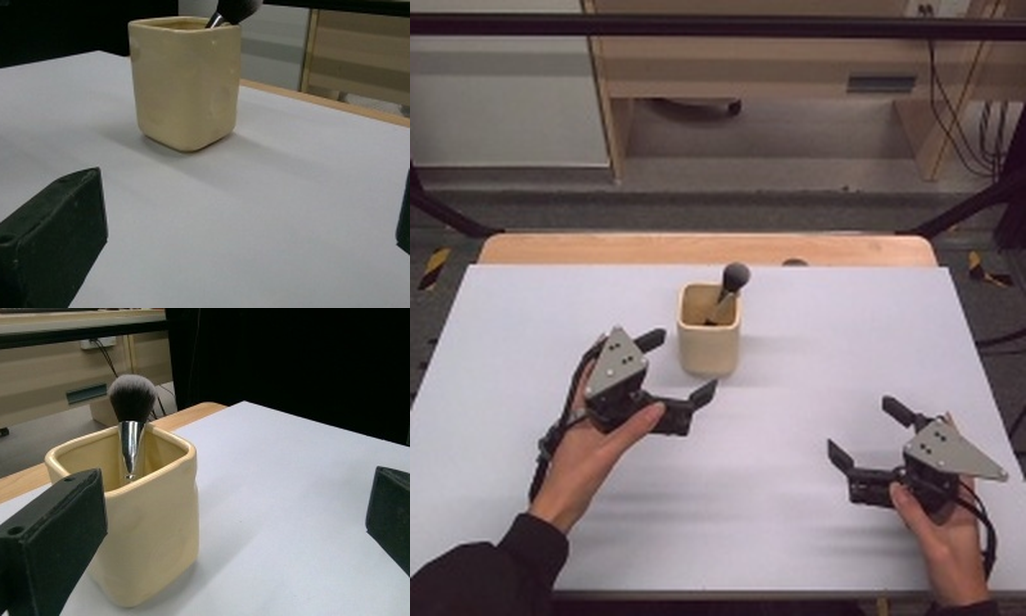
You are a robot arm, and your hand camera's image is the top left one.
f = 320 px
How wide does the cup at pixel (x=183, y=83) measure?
3.9 inches
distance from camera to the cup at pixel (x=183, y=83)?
10.4 inches
